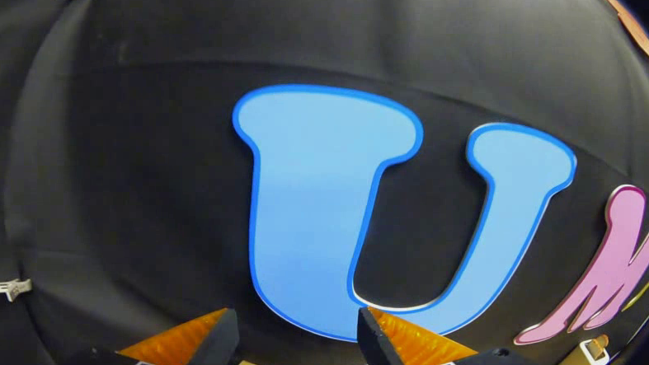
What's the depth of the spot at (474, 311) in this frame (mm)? 241 mm
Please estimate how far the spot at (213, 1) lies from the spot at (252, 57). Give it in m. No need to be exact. 0.11 m
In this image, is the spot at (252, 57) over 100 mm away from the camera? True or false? true
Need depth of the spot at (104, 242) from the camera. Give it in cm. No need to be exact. 33 cm
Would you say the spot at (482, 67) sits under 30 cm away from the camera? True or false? true
